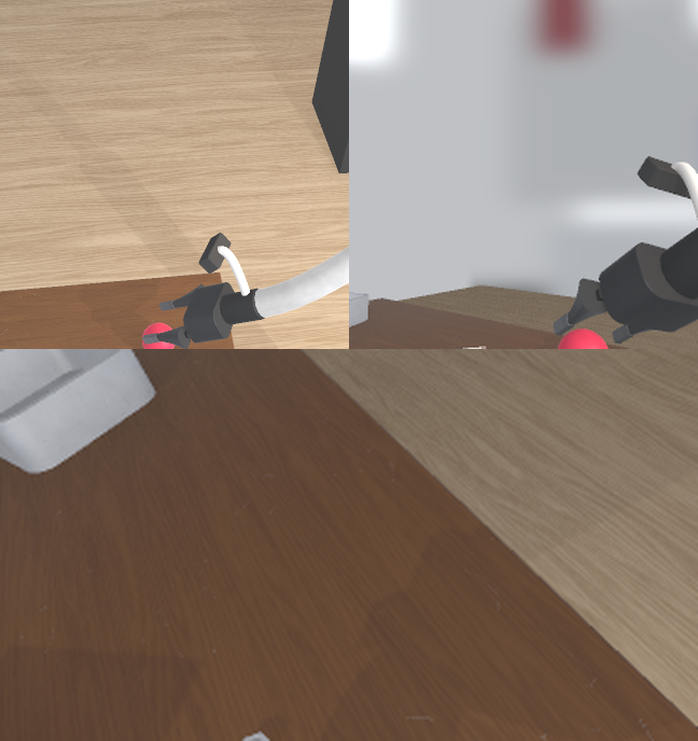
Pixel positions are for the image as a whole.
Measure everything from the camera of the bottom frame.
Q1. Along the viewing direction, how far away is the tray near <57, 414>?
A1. Its depth is about 48.2 centimetres.

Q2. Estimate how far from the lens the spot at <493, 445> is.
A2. Estimated at 186.6 centimetres.

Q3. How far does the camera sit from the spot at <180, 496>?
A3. Looks like 40.7 centimetres.

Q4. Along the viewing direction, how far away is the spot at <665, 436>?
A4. Depth: 167.0 centimetres.

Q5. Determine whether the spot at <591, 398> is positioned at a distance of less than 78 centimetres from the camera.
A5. nope

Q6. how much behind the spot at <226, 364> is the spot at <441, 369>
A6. by 176.6 centimetres

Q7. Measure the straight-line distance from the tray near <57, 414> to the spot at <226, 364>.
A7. It comes to 14.4 centimetres.

